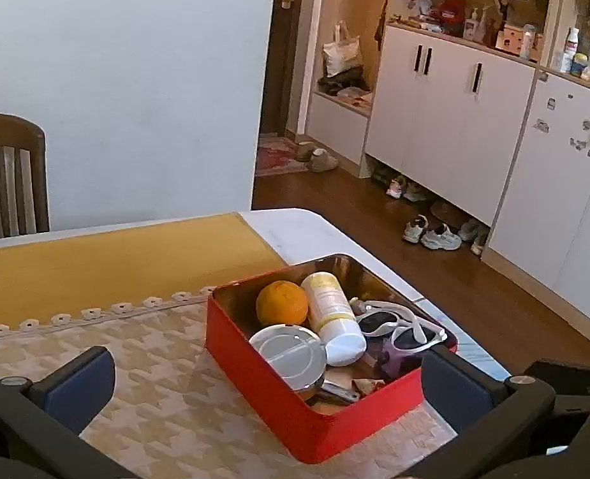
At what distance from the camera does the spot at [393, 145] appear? 2.62 m
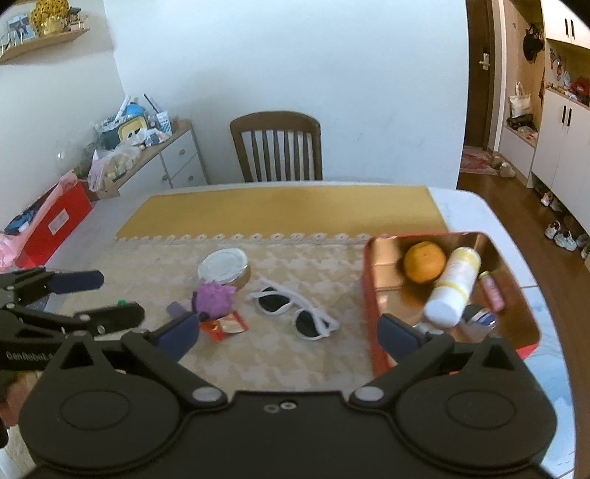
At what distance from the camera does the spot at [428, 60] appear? 0.82 m
